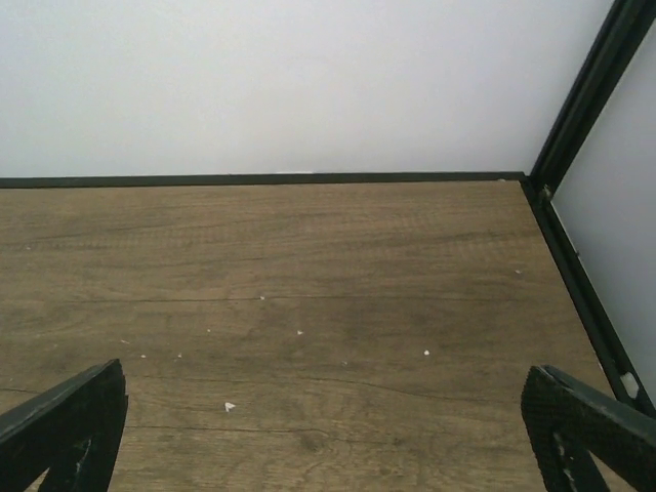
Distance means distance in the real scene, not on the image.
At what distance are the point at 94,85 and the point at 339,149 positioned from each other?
0.292 metres

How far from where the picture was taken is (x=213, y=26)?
0.399 m

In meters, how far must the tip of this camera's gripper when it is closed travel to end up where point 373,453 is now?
0.243

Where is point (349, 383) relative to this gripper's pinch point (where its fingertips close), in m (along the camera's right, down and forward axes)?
(0.018, 0.082, 0.242)

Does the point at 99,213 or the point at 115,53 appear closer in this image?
the point at 115,53

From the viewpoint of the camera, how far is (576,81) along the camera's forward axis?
0.441 meters

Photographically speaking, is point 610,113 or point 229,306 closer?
point 229,306

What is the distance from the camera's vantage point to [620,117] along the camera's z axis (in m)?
0.404

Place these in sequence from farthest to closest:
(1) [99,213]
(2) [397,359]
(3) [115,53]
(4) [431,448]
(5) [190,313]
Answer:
(1) [99,213] → (3) [115,53] → (5) [190,313] → (2) [397,359] → (4) [431,448]

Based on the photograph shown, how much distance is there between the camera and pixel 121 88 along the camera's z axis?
449 mm

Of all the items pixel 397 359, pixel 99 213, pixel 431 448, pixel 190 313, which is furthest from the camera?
pixel 99 213

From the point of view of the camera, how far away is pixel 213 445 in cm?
30.9

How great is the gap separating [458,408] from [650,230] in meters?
0.241

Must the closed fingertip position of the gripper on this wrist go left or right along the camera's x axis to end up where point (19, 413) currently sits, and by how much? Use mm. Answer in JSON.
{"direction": "left", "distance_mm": 55}

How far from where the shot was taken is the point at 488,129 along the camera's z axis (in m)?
0.492

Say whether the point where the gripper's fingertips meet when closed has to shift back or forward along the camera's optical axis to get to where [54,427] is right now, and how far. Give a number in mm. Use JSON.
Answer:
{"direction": "back", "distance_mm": 26}

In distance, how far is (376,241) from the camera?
438mm

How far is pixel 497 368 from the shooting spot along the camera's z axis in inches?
13.47

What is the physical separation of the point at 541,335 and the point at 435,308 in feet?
0.317

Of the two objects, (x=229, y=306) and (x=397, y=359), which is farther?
(x=229, y=306)

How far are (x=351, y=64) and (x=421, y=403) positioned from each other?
0.345 m

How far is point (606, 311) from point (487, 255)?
136mm

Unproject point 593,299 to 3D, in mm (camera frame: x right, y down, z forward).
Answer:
(276, 55, 408)

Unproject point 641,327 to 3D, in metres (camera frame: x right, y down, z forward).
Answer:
(0.291, 0.075, 0.365)

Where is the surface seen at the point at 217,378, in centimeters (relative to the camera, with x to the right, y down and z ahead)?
(-9.3, 11.4, 34.3)

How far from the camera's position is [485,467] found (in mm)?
293

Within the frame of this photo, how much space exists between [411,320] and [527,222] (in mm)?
190
